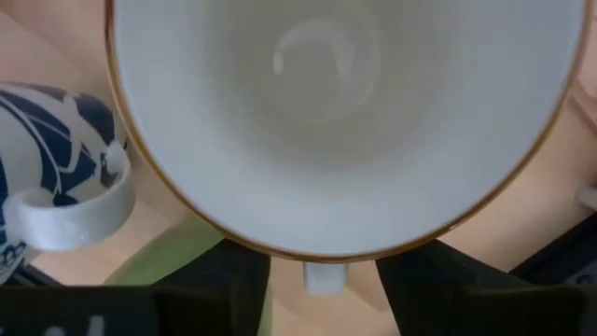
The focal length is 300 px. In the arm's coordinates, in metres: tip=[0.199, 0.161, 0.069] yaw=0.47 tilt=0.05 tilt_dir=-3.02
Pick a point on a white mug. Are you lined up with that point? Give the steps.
White mug: pixel (67, 191)
Spot straight below the gripper: (319, 157)
Error right in the image ≈ -0.107 m
Error up in the image ≈ 0.004 m
Image right, in the arm's axes = (cos(yaw), sin(yaw)) = (cos(0.47), sin(0.47)) = (0.892, 0.453)
Image up, in the arm's axes = (-sin(yaw), cos(yaw)) = (-0.453, 0.892)
Move = error right × image right + error up × image up = -0.107 × (0.892, 0.453) + 0.004 × (-0.453, 0.892) = (-0.097, -0.045) m
Target = tip + move = (0.199, 0.161) + (-0.097, -0.045) = (0.102, 0.116) m
Distance to move = √((-0.097)² + (-0.045)²) = 0.107 m
Lined up (within 0.02 m)? 0.107 ≥ 0.02, so no
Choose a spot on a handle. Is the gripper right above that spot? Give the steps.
Handle: pixel (61, 229)
Spot straight below the gripper: (319, 157)
Error right in the image ≈ -0.084 m
Error up in the image ≈ 0.005 m (as if seen from straight overhead; perspective puts the point's pixel below the landing spot)
Image right, in the arm's axes = (cos(yaw), sin(yaw)) = (cos(0.47), sin(0.47)) = (0.892, 0.453)
Image up, in the arm's axes = (-sin(yaw), cos(yaw)) = (-0.453, 0.892)
Move = error right × image right + error up × image up = -0.084 × (0.892, 0.453) + 0.005 × (-0.453, 0.892) = (-0.077, -0.034) m
Target = tip + move = (0.199, 0.161) + (-0.077, -0.034) = (0.122, 0.127) m
Distance to move = √((-0.077)² + (-0.034)²) = 0.084 m
Lined up (within 0.02 m)? 0.084 ≥ 0.02, so no
